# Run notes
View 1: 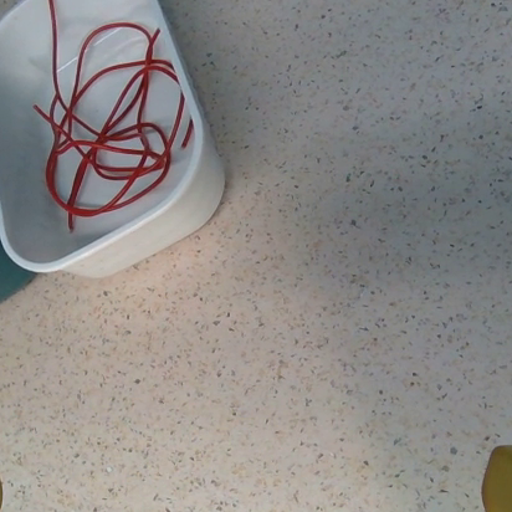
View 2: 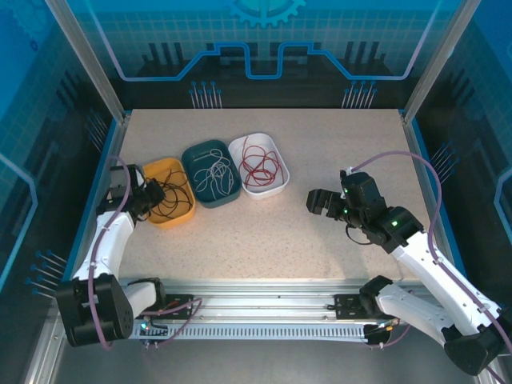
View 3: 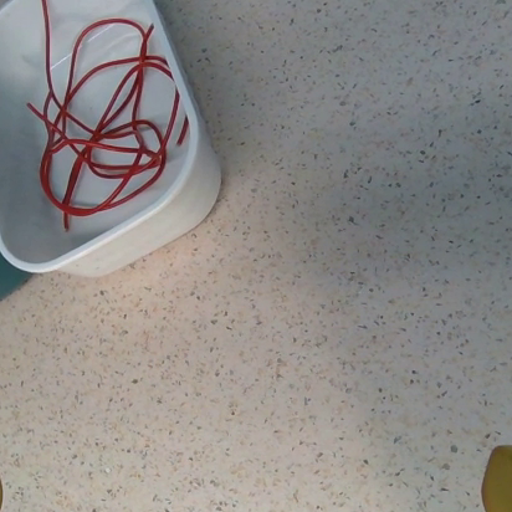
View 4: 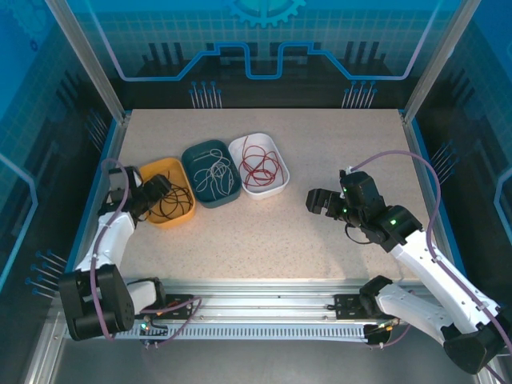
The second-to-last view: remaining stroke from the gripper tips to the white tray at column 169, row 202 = 8.3in
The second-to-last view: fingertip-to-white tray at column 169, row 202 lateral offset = left 1.6in
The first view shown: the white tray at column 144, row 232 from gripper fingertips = 9.2in
